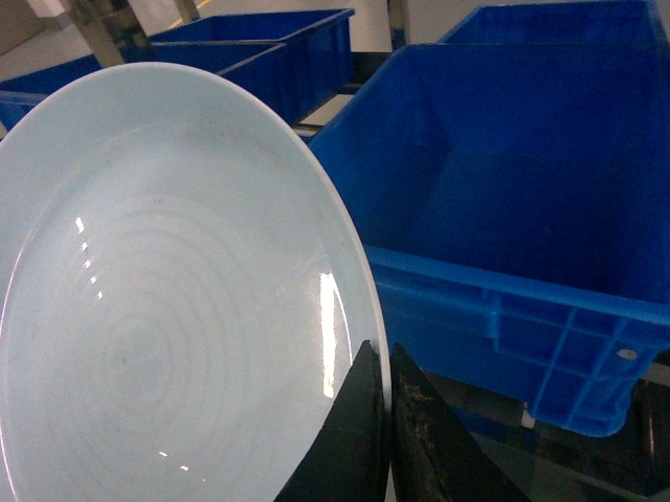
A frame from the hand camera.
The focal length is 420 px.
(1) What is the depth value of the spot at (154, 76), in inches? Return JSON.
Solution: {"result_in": 4.7}
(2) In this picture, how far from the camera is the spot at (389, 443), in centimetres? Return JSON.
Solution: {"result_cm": 8.6}
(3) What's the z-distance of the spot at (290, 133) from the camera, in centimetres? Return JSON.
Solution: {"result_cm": 9.7}
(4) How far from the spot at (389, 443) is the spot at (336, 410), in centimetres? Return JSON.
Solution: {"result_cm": 1.9}
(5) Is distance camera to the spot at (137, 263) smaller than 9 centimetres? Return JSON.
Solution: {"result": false}
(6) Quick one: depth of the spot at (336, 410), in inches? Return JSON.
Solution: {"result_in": 2.9}
